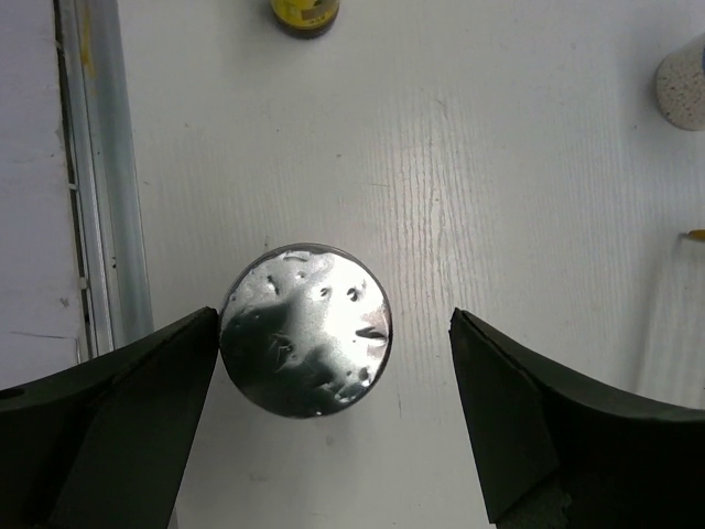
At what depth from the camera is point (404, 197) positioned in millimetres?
289

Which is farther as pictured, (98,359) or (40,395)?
(98,359)

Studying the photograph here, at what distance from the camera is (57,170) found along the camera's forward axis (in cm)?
27.4

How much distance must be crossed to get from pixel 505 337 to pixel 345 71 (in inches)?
9.15

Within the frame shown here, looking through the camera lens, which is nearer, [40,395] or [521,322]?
[40,395]

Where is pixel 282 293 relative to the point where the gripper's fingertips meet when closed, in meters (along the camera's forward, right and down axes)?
(-0.014, -0.016, -0.009)

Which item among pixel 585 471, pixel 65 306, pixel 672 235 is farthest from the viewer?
pixel 672 235

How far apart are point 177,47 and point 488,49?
0.683 feet

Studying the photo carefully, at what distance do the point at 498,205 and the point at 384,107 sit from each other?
0.332 feet

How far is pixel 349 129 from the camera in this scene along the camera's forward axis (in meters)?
0.29

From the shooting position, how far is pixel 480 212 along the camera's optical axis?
0.956 feet

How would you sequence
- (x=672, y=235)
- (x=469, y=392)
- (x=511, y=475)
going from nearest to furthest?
(x=511, y=475) → (x=469, y=392) → (x=672, y=235)

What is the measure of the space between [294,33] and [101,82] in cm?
13.1

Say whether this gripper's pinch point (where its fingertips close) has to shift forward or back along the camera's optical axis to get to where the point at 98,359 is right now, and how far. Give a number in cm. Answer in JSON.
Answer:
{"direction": "back", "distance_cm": 5.2}

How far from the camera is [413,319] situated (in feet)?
0.95

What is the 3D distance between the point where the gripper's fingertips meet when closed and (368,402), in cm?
15.7

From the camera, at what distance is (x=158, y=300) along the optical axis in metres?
0.28

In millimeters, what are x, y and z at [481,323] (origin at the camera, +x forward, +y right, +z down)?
(131, 39, 16)

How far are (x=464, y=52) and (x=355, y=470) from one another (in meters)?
0.29

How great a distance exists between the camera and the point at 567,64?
0.964 feet

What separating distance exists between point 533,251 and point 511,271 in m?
0.02

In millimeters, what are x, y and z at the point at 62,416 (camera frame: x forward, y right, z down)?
(70, -48, 24)

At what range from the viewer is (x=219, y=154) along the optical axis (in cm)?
28.4

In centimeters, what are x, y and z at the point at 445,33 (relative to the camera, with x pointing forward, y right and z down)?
(29.0, 6.3, -16.1)

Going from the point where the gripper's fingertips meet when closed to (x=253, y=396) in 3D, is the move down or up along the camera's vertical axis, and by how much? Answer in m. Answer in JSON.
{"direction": "down", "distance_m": 0.022}

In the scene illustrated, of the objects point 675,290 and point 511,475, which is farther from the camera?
point 675,290

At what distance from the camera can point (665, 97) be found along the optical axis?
289 millimetres
